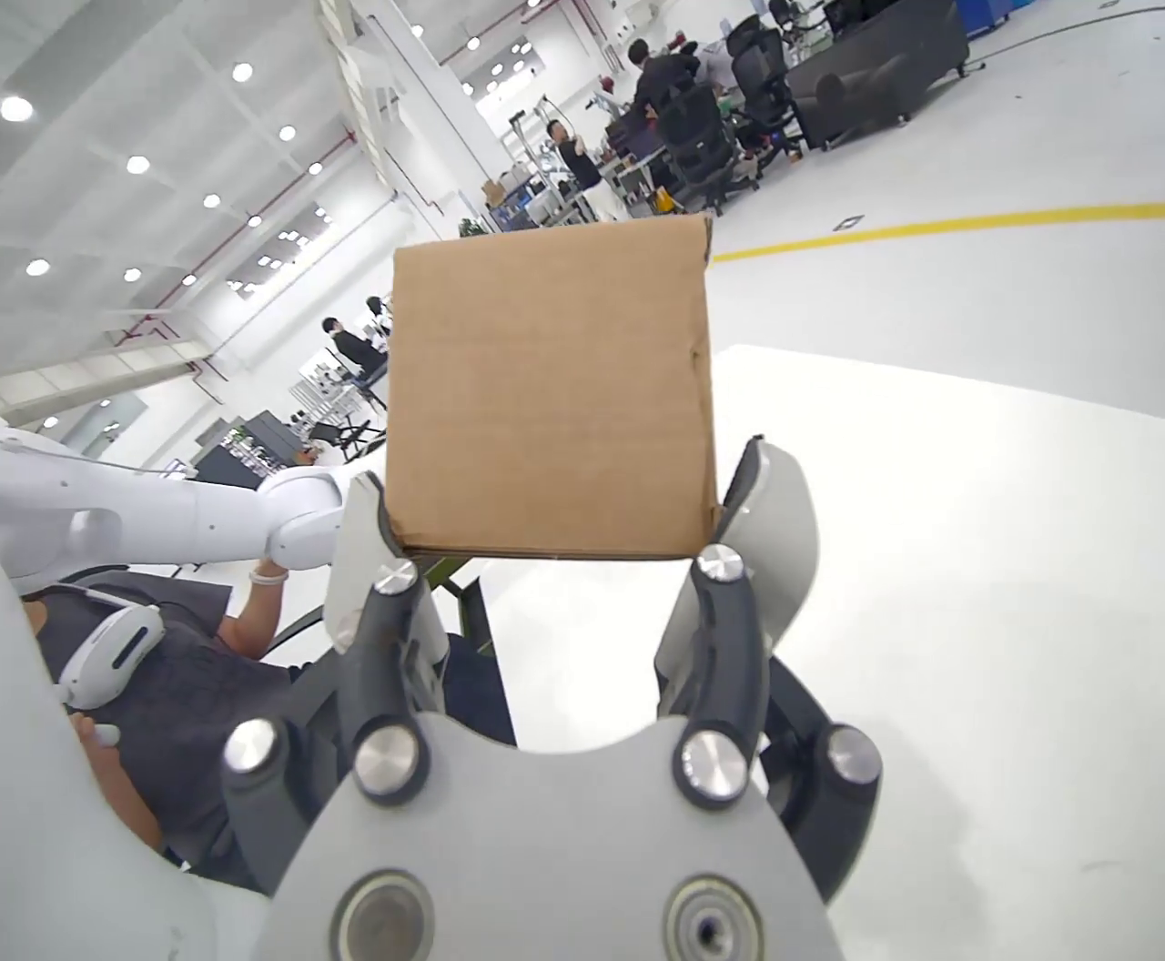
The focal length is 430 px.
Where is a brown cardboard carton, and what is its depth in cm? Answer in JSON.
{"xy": [549, 390], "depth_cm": 10.3}
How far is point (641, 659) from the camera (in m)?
0.433
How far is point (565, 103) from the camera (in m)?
5.422
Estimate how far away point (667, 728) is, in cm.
6.1
